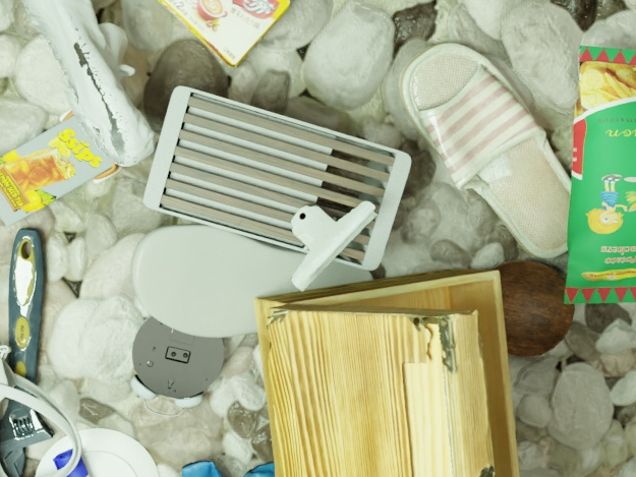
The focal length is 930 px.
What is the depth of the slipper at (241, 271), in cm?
95.5
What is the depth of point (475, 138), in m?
0.933
